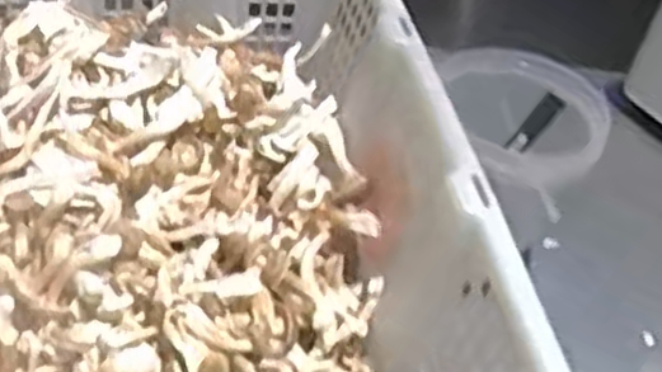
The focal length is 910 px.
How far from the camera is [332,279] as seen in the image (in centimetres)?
64.3

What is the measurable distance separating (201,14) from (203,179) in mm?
180

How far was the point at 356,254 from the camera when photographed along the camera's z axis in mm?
667

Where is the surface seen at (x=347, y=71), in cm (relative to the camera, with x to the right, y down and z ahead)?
(1.0, -9.2, 75.3)

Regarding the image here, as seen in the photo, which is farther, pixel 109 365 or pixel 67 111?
pixel 67 111

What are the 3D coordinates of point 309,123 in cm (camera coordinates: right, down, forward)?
(-1.8, -4.7, 69.8)

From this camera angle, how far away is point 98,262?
1.854 ft

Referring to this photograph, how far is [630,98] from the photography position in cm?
92.9

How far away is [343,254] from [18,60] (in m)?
0.283

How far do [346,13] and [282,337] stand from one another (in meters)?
0.291

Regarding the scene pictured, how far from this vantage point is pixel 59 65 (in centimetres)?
65.4

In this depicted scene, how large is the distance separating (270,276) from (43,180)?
0.173 meters

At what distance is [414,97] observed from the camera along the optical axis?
0.635 metres

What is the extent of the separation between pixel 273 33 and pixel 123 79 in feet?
0.543

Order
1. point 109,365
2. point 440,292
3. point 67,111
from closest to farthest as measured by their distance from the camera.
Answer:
1. point 109,365
2. point 440,292
3. point 67,111

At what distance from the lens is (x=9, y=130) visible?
2.035 feet

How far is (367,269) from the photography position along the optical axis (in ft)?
2.145

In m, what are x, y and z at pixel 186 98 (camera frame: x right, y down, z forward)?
(-0.108, -0.065, 0.670)

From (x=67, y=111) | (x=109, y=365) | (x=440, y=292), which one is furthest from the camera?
(x=67, y=111)

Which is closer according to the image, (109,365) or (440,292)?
(109,365)

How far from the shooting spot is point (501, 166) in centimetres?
61.9

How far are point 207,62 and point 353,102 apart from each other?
121 millimetres
